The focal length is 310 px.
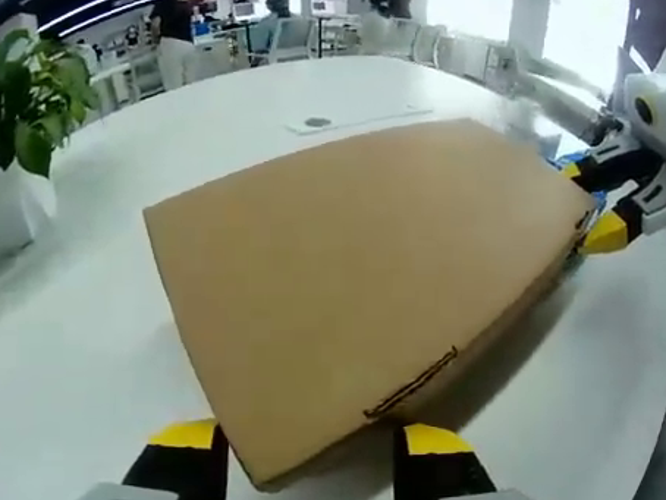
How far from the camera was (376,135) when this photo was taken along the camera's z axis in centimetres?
21.3

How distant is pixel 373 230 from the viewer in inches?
5.27

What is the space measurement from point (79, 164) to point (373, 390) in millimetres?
637

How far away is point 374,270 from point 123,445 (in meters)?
0.190

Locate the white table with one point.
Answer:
[19, 383]

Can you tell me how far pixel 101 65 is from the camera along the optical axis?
3059 millimetres

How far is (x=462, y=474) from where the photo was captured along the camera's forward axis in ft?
0.213

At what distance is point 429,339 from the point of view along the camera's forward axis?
0.098 meters

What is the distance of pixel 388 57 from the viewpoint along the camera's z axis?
98.4 cm

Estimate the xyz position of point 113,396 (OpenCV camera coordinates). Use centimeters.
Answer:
(-15.3, 10.0, 15.8)

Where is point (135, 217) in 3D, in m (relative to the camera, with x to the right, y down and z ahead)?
(-0.221, -0.042, 0.297)

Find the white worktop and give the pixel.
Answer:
(19, 339)

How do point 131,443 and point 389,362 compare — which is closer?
point 389,362

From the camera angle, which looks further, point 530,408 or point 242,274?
point 530,408

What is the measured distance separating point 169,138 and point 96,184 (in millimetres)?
149

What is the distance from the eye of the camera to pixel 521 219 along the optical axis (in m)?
0.151

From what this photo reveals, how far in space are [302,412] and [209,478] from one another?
0.111ft

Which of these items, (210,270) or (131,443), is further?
(131,443)

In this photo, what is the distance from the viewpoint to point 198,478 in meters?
0.060
